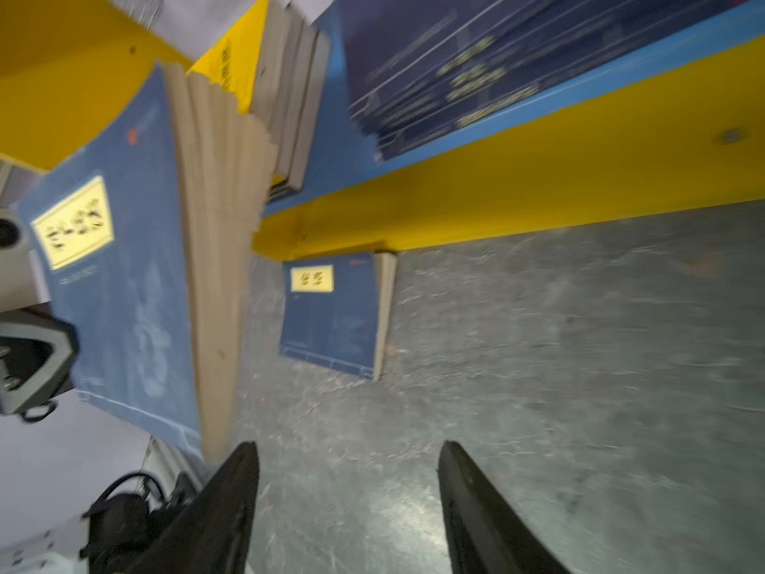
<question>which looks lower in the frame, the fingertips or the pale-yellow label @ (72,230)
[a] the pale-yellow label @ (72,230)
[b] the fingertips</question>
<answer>[b] the fingertips</answer>
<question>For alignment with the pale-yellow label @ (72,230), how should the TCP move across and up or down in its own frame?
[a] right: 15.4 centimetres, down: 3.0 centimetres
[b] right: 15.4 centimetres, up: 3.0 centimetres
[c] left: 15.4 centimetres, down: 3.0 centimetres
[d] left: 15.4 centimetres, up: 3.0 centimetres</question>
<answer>[d] left: 15.4 centimetres, up: 3.0 centimetres</answer>
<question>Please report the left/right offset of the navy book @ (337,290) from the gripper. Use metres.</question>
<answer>Left: 0.011 metres</answer>
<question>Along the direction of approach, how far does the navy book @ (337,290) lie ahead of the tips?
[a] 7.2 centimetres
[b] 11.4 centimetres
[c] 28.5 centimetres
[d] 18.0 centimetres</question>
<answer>[c] 28.5 centimetres</answer>
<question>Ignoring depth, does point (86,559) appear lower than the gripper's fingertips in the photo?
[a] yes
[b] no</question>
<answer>[a] yes</answer>
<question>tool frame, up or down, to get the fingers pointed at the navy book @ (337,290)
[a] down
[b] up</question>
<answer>[a] down</answer>
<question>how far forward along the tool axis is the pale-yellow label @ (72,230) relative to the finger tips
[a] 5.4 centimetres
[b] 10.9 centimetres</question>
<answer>[b] 10.9 centimetres</answer>
